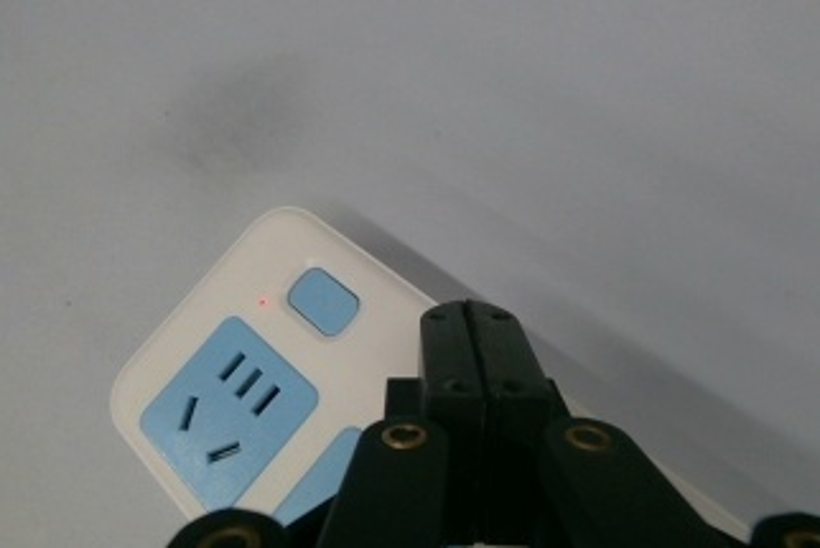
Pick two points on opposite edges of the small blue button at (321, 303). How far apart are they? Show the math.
Actual size ~ 1.1 cm
Edges: (307, 320), (339, 283)
Size in the image = sqrt((339 - 307)**2 + (320 - 283)**2) = 49 px
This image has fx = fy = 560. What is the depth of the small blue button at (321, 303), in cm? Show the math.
Depth = focal length * actual size / size in the image = 560 * 1.1 / 49 = 12.6 cm
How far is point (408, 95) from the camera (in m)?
0.179
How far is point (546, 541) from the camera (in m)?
0.070
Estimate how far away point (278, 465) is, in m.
0.116
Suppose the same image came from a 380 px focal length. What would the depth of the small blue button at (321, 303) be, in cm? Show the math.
Depth = focal length * actual size / size in the image = 380 * 1.1 / 49 = 8.5 cm
